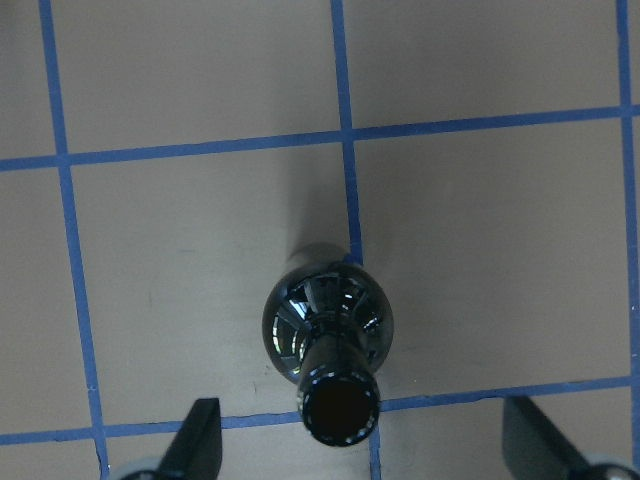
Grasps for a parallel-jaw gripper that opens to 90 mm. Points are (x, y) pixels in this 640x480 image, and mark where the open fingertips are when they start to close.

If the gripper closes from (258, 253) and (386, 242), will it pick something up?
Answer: No

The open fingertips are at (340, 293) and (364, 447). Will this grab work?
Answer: Yes

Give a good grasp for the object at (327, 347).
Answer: [[272, 371], [399, 356]]

